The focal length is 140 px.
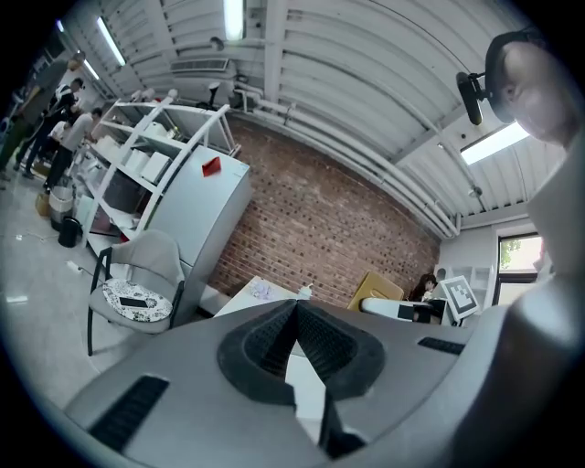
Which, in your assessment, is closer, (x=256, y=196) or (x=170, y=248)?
(x=170, y=248)

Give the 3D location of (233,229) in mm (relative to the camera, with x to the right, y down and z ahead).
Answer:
(-671, -29, 1419)

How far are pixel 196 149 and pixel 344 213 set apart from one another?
1.737m

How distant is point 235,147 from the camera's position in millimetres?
1498

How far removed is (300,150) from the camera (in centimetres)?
175.8

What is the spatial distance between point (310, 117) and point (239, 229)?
1.552m

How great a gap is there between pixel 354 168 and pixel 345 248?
3.832 feet

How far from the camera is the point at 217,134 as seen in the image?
121.9cm

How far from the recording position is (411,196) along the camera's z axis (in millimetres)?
1631

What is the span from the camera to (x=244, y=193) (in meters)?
1.196

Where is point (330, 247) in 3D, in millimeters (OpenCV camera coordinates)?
(427, 180, 1649)

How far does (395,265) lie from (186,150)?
2.808 meters

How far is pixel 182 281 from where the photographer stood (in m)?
0.674

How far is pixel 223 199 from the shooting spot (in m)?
0.911

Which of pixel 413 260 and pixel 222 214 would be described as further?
pixel 413 260

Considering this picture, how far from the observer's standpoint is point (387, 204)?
74.15 inches

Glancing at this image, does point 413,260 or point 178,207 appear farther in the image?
point 413,260
